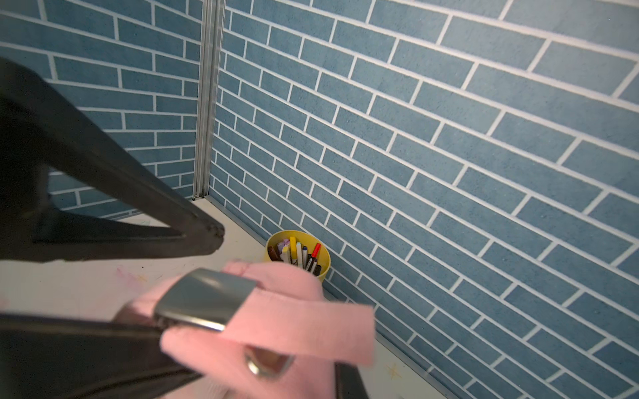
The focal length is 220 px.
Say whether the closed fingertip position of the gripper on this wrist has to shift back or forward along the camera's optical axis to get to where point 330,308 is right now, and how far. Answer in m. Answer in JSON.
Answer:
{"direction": "back", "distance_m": 0.019}

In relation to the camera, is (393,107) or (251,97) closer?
(393,107)

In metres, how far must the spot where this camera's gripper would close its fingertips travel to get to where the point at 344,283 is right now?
0.468

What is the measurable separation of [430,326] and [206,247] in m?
0.492

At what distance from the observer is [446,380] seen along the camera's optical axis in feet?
0.270

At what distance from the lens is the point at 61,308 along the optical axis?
1.146 feet

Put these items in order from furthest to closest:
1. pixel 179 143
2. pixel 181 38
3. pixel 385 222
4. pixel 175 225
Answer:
pixel 179 143 > pixel 181 38 > pixel 385 222 > pixel 175 225

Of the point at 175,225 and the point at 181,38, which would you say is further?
the point at 181,38

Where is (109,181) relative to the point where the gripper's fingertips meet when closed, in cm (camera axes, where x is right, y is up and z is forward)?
(-5.7, 5.7, -3.5)

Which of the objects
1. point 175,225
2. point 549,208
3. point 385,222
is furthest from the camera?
point 385,222

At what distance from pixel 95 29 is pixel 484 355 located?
909 mm

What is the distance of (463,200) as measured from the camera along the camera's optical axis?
377 mm

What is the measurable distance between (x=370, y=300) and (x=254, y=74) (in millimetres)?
565

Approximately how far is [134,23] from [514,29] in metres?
0.657

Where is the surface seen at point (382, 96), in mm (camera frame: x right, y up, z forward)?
(108, 184, 401)

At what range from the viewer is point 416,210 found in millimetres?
419

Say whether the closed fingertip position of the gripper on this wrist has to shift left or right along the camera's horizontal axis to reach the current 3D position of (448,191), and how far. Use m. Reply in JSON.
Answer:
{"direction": "right", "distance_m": 0.215}

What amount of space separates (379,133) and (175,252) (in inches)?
15.35

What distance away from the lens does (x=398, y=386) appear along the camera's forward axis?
16.76 inches

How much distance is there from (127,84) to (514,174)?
0.743 metres

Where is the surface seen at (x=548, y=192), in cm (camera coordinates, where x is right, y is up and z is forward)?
(32.5, 2.0, 32.2)

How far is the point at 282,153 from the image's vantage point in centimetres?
54.6

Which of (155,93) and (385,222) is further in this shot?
(155,93)

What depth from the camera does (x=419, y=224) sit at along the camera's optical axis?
423 mm

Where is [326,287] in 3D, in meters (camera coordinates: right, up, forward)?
(0.010, -0.193, 0.576)

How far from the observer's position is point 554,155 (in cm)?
31.0

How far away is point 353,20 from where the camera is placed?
395mm
